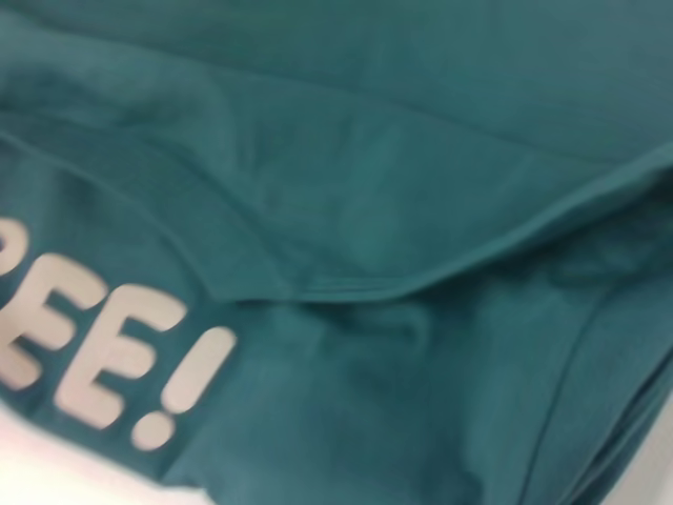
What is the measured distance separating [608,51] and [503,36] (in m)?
0.043

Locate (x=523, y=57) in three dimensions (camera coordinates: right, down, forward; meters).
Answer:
(0.075, -0.082, 0.268)

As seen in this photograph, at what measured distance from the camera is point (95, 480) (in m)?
0.234

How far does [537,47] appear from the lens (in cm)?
26.8

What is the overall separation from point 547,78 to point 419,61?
0.176 ft

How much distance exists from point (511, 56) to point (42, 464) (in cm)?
24.5

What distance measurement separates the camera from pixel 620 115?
0.825 feet

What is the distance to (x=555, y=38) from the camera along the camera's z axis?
0.269 meters

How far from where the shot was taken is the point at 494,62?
27.0 cm

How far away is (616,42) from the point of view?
263 mm

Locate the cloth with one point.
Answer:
[367, 211]

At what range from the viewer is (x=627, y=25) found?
265mm

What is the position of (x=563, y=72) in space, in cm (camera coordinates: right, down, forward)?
(9.0, -7.5, 26.3)

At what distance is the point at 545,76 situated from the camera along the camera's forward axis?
263 mm
